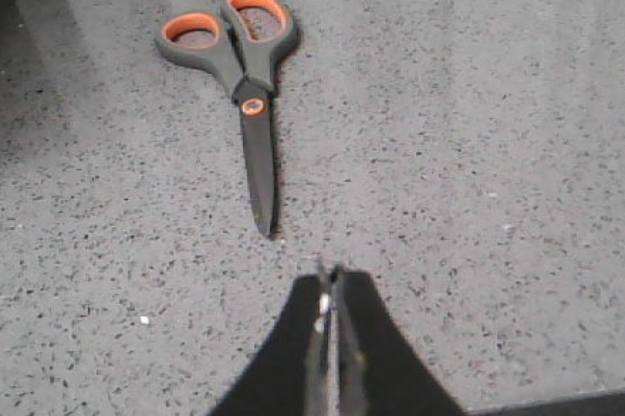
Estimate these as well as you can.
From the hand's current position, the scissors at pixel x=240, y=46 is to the left.
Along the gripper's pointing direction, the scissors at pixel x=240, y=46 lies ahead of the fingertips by 290 mm.
